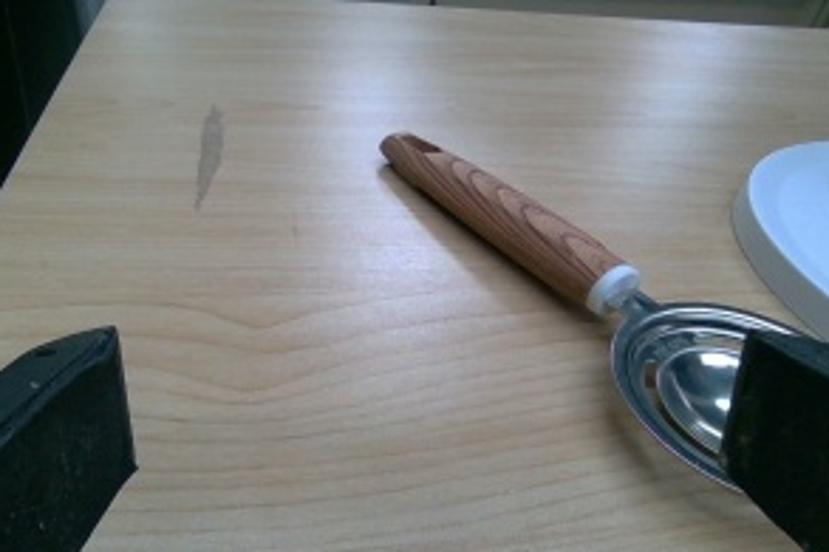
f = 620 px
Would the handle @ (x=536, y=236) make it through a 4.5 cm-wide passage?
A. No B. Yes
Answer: B
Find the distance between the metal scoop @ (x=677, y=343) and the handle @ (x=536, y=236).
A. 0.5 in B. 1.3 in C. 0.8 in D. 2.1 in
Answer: D
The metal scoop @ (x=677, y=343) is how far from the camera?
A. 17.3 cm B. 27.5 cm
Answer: A
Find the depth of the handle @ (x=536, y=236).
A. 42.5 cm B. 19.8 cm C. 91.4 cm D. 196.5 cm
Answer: B
